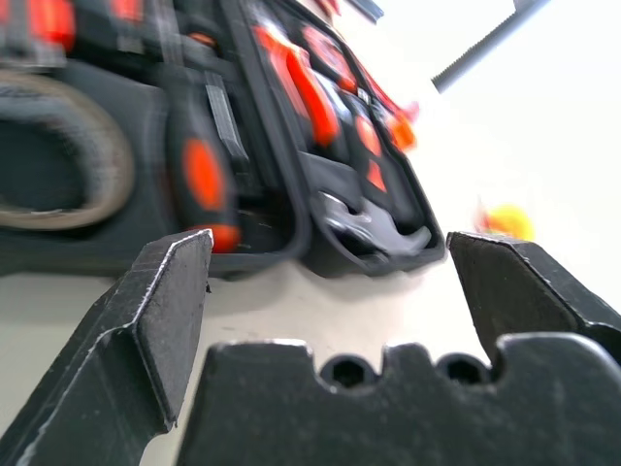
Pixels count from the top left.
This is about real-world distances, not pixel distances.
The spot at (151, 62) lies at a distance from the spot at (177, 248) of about 13 cm.
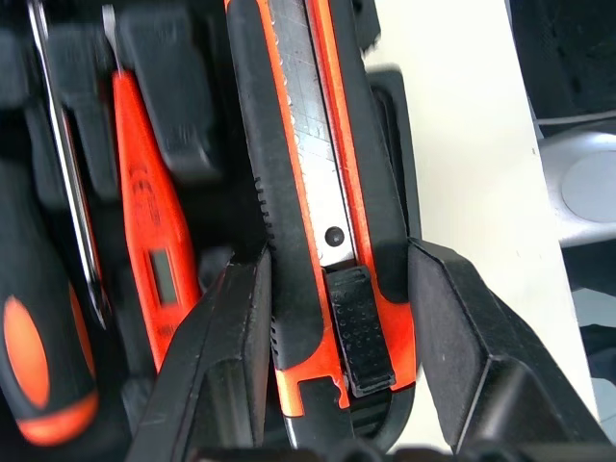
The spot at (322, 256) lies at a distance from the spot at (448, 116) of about 6 cm.
